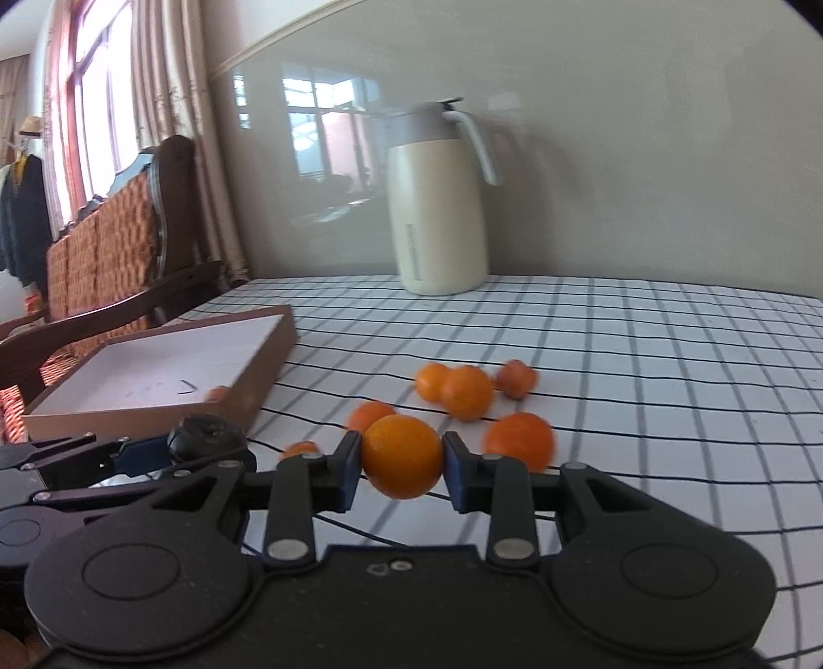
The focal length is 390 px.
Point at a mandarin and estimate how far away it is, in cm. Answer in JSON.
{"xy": [401, 449], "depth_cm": 12.2}
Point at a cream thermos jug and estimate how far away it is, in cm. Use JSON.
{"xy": [435, 210], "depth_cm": 48.3}
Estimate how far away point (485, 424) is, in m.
0.27
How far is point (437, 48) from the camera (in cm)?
48.4
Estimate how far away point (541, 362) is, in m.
0.33
